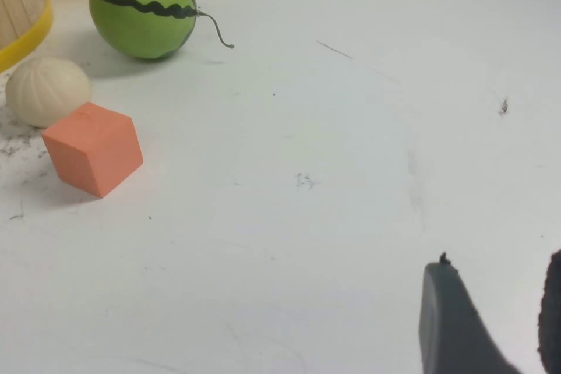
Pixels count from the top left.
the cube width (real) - 5.3 cm
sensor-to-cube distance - 28.4 cm
